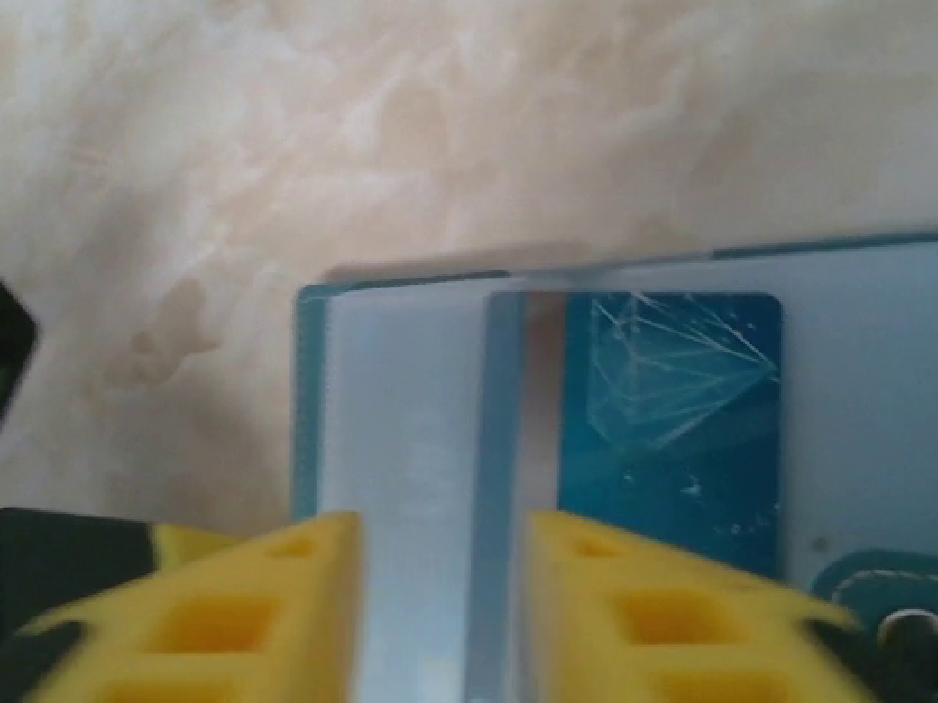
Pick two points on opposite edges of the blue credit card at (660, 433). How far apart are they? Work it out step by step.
Actual size ≈ 3.7 cm
Edges: (562, 432), (780, 435)
Size in the image = sqrt((780 - 562)^2 + (435 - 432)^2) = 218 px
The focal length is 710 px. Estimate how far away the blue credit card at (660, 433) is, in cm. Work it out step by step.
Depth = focal length * actual size / size in the image = 710 * 3.7 / 218 = 12.1 cm
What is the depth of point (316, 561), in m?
0.08
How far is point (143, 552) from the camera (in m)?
0.15
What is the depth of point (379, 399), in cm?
15.6
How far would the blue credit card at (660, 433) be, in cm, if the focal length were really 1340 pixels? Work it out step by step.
Depth = focal length * actual size / size in the image = 1340 * 3.7 / 218 = 22.7 cm
